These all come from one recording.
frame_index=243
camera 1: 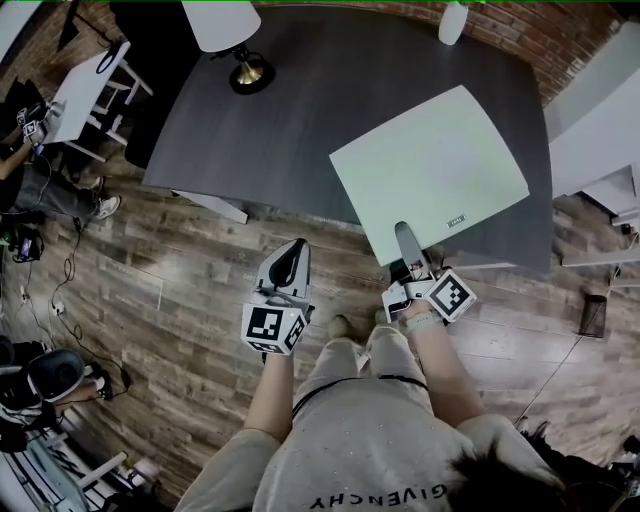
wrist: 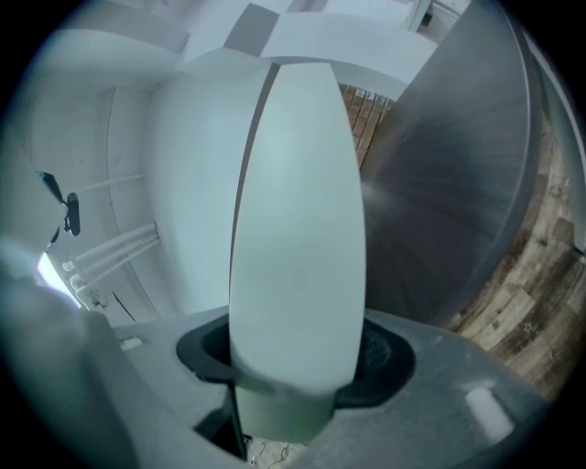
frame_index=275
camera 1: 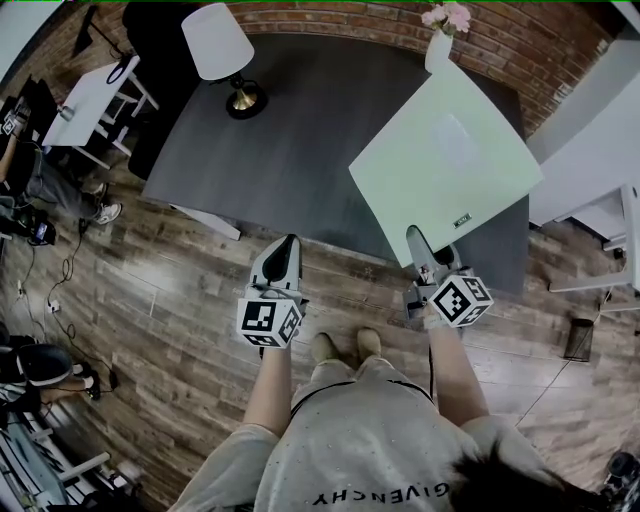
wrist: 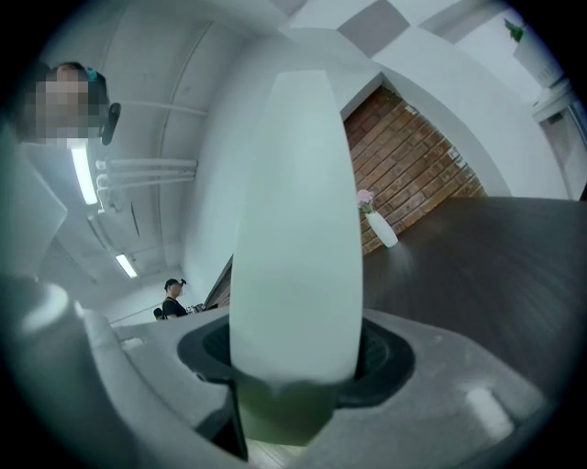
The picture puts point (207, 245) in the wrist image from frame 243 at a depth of 123.9 centimetres.
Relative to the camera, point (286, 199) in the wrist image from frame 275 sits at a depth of 8.0 centimetres.
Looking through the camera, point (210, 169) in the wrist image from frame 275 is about 134.2 centimetres away.
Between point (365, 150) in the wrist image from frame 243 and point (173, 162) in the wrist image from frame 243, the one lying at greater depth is point (173, 162) in the wrist image from frame 243.
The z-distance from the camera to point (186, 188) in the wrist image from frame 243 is 105.8 centimetres.
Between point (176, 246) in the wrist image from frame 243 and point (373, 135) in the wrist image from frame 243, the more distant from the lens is point (176, 246) in the wrist image from frame 243.
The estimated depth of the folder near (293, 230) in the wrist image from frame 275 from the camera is 7.6 centimetres.
